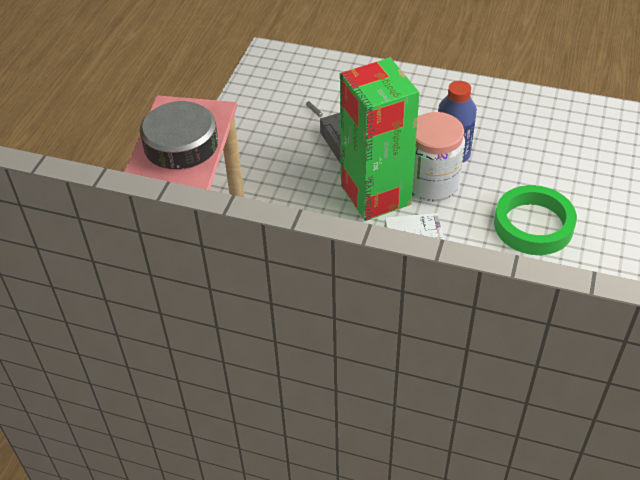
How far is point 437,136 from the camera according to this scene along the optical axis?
114.8cm

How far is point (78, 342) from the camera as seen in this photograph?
0.781m

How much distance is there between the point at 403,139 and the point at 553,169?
26.0cm

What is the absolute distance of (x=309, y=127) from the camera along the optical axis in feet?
4.324

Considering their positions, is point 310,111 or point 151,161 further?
point 310,111

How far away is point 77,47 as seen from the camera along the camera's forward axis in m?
2.896

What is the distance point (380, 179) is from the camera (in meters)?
1.145

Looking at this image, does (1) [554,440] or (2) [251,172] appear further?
(2) [251,172]

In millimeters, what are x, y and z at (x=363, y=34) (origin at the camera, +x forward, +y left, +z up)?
(2905, -140, 660)

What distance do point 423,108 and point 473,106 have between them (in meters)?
0.145

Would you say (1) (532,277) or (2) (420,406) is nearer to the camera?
(1) (532,277)

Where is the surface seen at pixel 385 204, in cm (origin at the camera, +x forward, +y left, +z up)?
(118.5, -8.6, 4.6)

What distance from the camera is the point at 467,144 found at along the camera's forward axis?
1238 millimetres

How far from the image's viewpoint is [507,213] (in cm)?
119.4

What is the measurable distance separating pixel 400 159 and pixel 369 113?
10.2cm

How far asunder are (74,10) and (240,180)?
212.7 cm

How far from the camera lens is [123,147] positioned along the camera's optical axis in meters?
2.576
